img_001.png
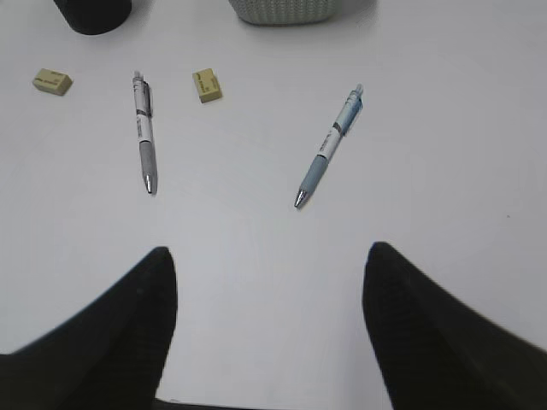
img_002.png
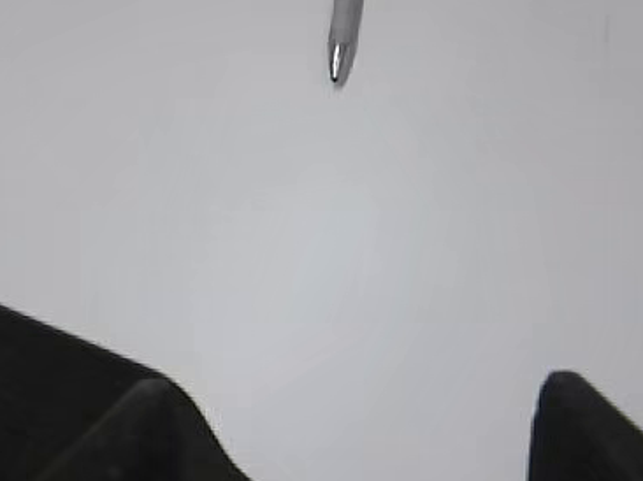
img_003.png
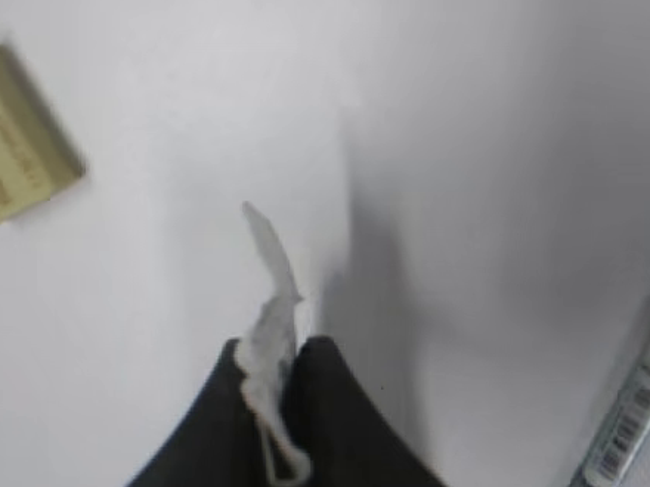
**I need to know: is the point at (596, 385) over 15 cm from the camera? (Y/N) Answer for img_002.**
Y.

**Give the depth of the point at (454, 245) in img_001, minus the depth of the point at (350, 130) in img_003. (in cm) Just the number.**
20.6

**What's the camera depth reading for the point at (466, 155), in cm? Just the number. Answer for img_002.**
35.8

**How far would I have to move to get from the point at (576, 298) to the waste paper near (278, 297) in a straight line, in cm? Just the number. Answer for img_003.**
6.0

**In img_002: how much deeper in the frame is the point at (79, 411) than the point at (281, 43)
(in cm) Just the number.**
65.6

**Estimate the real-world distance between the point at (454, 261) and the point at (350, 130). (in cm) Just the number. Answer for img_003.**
3.4

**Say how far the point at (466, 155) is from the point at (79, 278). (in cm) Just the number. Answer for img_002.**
16.6

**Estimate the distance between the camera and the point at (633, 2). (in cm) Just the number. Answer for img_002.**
37.9

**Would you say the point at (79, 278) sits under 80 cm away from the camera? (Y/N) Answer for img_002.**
Y.

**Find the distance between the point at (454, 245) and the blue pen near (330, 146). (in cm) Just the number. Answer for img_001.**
13.5

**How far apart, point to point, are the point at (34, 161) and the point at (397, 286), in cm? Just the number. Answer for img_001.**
41.1

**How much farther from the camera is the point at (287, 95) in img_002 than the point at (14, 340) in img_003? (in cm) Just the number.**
21.5

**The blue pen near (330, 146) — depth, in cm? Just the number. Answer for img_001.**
38.6

